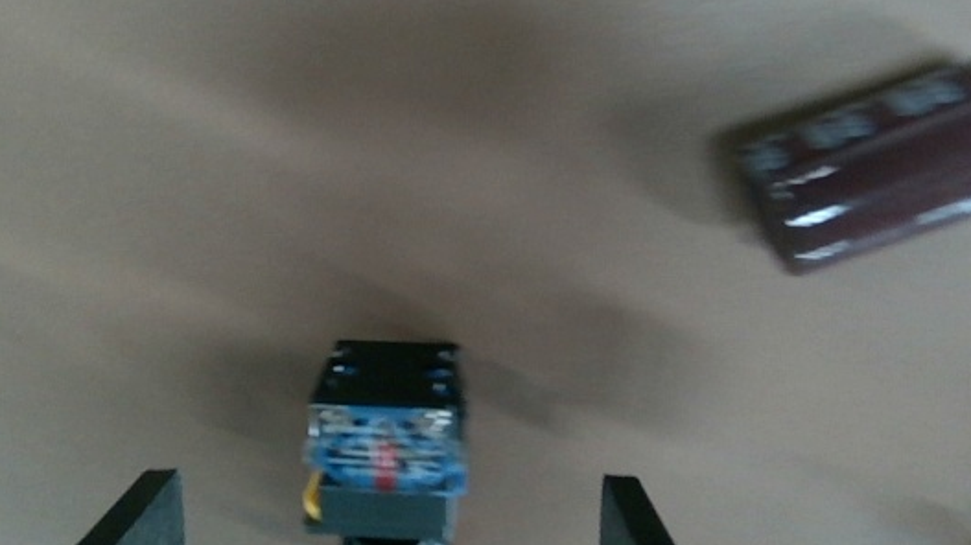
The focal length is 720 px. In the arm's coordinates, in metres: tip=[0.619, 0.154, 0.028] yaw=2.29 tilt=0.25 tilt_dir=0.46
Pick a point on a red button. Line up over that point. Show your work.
Red button: at (386, 496)
Going straight down, the gripper lands at: (399, 481)
Offset right in the image ≈ -0.003 m
Offset up in the image ≈ -0.004 m
Image right, in the arm's axes = (cos(yaw), sin(yaw)) = (cos(2.29), sin(2.29)) = (-0.659, 0.752)
Image up, in the arm's axes = (-sin(yaw), cos(yaw)) = (-0.752, -0.659)
Move = offset right * image right + offset up * image up = -0.003 * (-0.659, 0.752) + (-0.004) * (-0.752, -0.659) = (0.005, 0.000) m
Goal = tip + move = (0.619, 0.154) + (0.005, 0.000) = (0.624, 0.154) m
Length of the move = sqrt(0.005^2 + 0.000^2) = 0.005 m
Lined up to begin with (within 0.02 m)? 0.005 < 0.02, so yes
